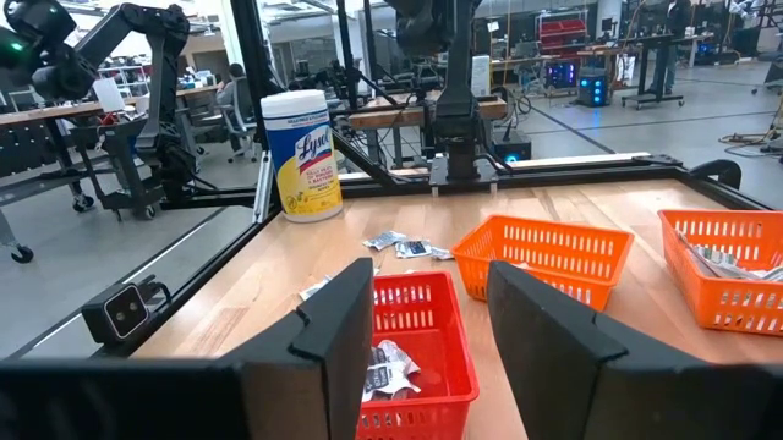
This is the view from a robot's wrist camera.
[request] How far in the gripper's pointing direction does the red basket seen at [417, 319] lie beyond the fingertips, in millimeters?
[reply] Approx. 240 millimeters.
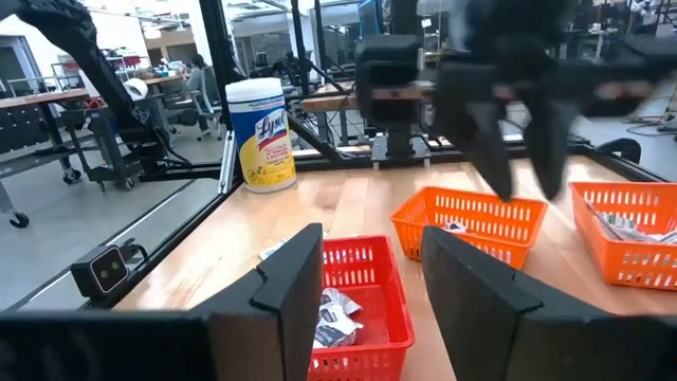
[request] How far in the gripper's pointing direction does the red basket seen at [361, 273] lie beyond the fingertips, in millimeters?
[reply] Approx. 229 millimeters.
